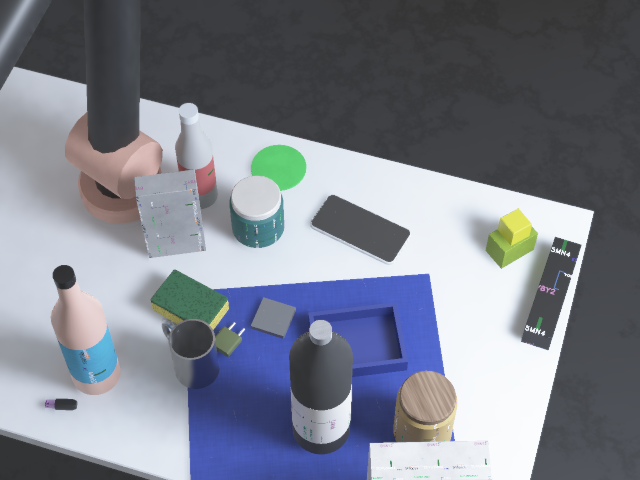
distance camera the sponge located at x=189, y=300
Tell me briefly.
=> Close to 2.02 m.
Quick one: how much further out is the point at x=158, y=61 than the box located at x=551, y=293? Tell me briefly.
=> Around 1.13 m, I think.
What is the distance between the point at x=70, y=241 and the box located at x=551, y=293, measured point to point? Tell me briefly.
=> Around 0.80 m, point to point.
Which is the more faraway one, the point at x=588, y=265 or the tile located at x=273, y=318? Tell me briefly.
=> Looks like the point at x=588, y=265.
